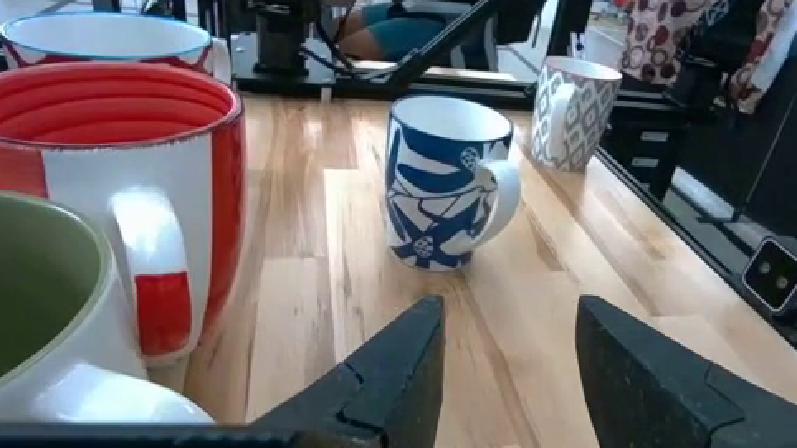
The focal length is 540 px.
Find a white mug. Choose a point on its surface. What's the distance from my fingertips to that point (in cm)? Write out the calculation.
Where the fingertips would meet: pixel (519, 321), depth ≈ 11.0 cm
White mug: pixel (577, 85), depth ≈ 52.1 cm
Ahead = object depth − fingertip depth = 52.1 − 11.0 = 41.1 cm
Right of the fingertips ≈ 9.5 cm
Down from the fingertips ≈ -15.8 cm
Straight-line distance = √(ahead² + right² + down²) = √(41.1² + 9.5² + (-15.8)²) = 45.0 cm
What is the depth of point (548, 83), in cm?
54.4
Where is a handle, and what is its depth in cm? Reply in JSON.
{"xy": [147, 224], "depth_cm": 15.6}
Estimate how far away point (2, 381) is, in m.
0.10
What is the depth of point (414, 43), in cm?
197.5
